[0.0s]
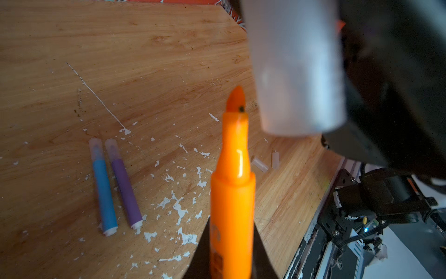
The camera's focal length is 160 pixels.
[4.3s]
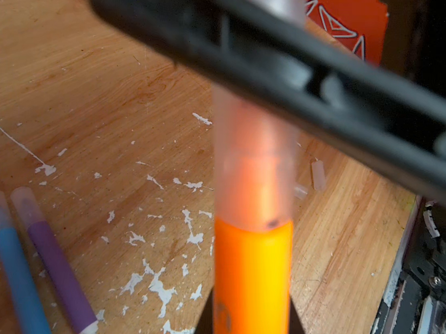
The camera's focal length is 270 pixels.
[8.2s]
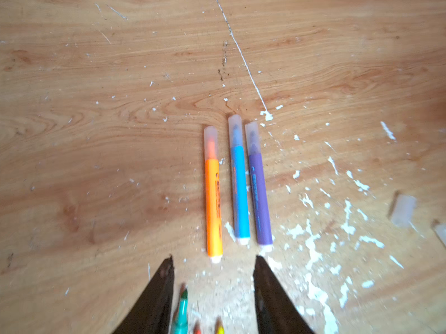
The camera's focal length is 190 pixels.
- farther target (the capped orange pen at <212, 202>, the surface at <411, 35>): the surface at <411, 35>
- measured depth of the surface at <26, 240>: 17 cm
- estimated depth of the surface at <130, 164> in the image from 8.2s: 20 cm
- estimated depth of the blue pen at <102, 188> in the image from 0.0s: 21 cm
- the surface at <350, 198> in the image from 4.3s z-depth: 36 cm
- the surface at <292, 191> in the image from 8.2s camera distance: 23 cm
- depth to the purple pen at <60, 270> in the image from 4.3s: 24 cm
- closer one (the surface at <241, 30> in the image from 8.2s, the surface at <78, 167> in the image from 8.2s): the surface at <78, 167> in the image from 8.2s
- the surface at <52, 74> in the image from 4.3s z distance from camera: 33 cm
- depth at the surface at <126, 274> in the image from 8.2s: 18 cm
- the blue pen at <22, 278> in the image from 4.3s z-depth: 23 cm
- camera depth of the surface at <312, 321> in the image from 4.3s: 28 cm
